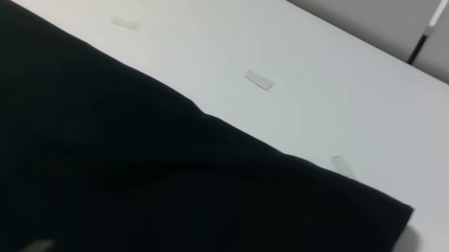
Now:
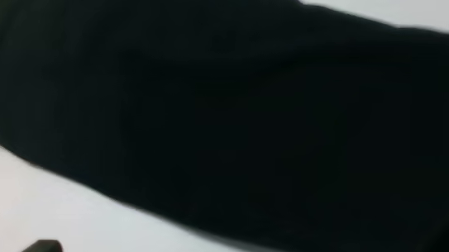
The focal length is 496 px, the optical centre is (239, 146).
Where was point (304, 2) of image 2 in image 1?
[204, 112]
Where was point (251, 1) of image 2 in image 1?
[157, 100]
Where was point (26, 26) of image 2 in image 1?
out of view
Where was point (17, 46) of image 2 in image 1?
out of view
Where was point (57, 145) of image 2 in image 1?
out of view
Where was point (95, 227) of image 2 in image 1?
out of view
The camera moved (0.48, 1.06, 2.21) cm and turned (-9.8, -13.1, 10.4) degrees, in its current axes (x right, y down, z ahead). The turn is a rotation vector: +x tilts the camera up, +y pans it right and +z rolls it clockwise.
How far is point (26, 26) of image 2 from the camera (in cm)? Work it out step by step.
Same point in image 1: out of view, so can't triangulate
Depth ≈ 51.0 cm
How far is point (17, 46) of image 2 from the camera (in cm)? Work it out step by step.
Same point in image 1: out of view, so can't triangulate
Depth ≈ 50.4 cm
